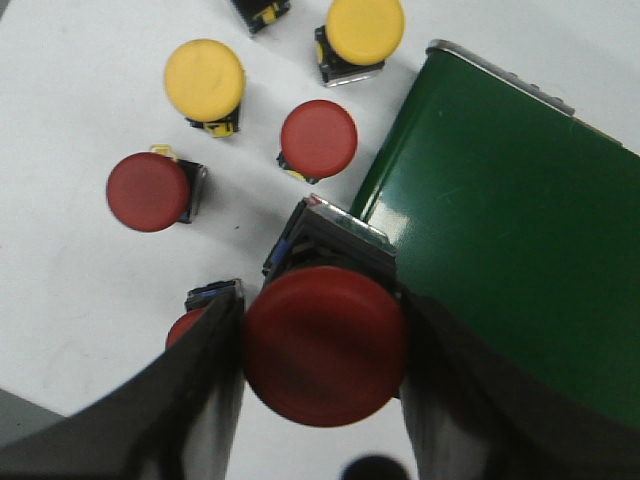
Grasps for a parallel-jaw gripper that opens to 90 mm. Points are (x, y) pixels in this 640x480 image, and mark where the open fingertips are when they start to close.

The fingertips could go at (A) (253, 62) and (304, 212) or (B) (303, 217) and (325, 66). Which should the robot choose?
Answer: B

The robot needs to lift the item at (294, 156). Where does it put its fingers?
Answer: [[275, 104], [354, 181]]

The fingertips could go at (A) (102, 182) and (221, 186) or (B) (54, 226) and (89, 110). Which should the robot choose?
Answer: A

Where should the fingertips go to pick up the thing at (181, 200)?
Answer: [[153, 134], [171, 246]]

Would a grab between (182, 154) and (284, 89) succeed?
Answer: No

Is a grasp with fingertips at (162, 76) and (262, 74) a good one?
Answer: Yes

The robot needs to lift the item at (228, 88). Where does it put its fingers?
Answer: [[169, 127], [257, 54]]

